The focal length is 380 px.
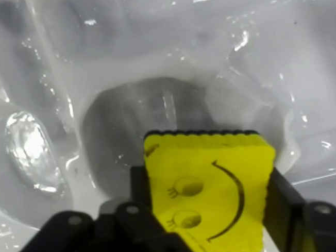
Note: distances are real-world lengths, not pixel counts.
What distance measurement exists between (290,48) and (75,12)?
9.8 centimetres

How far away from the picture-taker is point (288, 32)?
17.9cm

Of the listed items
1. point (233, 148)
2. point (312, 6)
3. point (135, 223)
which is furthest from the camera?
point (312, 6)

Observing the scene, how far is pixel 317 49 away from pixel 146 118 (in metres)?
0.084

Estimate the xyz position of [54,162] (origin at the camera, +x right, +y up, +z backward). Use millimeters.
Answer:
(-54, -17, -174)

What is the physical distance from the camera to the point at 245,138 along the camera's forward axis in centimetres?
15.7

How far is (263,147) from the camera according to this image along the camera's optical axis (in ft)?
0.494

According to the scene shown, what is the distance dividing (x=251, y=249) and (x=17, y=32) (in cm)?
13.5

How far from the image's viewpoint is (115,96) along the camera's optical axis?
17.0cm

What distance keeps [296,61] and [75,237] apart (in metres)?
0.132

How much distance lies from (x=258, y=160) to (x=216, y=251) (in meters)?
0.045

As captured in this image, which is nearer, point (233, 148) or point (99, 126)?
point (233, 148)

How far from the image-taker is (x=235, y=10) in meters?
0.173

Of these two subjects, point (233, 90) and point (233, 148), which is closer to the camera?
point (233, 148)

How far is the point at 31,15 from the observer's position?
14.9cm

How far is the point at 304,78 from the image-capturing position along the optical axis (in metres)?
0.187

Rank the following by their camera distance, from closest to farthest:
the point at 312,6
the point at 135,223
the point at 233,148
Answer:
the point at 135,223 → the point at 233,148 → the point at 312,6

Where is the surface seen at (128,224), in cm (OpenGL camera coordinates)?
(-1.2, -3.0, -11.4)

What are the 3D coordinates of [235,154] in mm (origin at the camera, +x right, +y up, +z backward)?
(26, -11, -151)

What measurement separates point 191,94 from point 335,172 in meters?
0.094

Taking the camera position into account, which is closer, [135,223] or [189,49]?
[135,223]

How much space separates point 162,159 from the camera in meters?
0.149

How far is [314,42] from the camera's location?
17.9 centimetres
